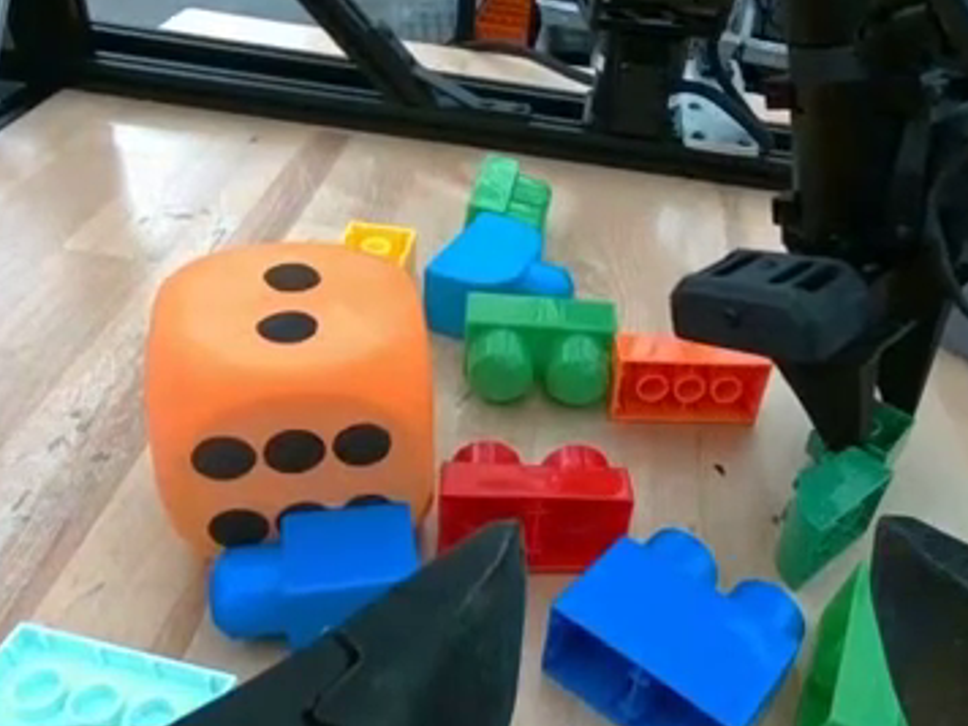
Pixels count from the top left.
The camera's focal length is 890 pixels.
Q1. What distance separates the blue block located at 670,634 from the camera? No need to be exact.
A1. 25 centimeters

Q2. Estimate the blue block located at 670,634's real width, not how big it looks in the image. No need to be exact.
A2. 6 centimeters

